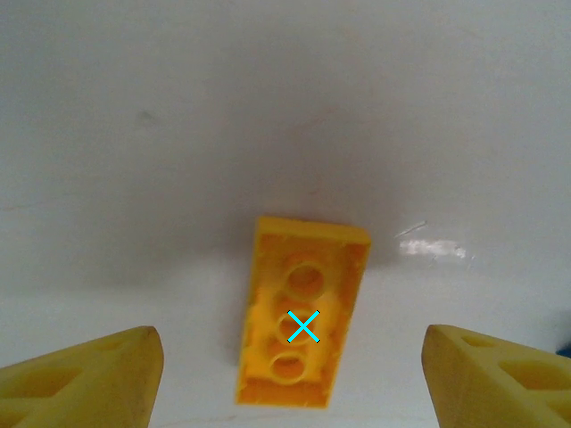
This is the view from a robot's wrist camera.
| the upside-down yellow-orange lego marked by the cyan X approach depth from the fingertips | 1.3 centimetres. |
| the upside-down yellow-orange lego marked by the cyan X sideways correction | 0.4 centimetres right. |
